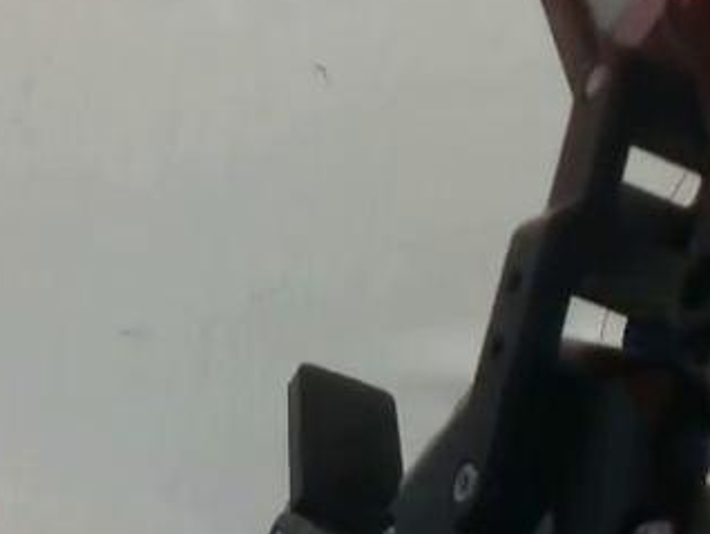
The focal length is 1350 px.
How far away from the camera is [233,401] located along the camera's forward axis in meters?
0.724

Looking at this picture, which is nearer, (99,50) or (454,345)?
(99,50)

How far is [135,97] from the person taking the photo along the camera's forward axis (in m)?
0.555

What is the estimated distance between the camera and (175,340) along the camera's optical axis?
670 mm

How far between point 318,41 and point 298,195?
8.5 cm

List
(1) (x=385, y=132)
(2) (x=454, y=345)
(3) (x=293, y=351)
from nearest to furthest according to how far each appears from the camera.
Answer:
(1) (x=385, y=132) → (3) (x=293, y=351) → (2) (x=454, y=345)

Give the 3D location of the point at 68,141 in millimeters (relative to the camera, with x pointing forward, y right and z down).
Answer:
(554, -117, -51)

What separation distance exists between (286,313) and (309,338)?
2.9cm

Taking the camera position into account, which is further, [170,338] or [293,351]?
[293,351]

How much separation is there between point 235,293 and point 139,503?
159 mm

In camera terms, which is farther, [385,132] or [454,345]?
[454,345]

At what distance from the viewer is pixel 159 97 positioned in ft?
1.841

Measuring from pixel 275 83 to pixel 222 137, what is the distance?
33 millimetres

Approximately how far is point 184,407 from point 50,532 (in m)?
0.106

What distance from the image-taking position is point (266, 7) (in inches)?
21.92

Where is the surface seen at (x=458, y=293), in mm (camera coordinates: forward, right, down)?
(753, 57, 15)

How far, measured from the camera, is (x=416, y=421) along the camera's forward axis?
0.821 metres

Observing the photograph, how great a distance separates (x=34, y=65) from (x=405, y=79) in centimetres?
17.5

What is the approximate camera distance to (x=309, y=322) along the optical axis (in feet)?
2.324

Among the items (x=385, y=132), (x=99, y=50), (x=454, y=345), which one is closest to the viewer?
(x=99, y=50)

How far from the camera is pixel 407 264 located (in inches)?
28.14

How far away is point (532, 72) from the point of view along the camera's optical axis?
25.86 inches

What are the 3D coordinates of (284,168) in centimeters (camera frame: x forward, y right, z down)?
(62.4, -3.2, -4.5)
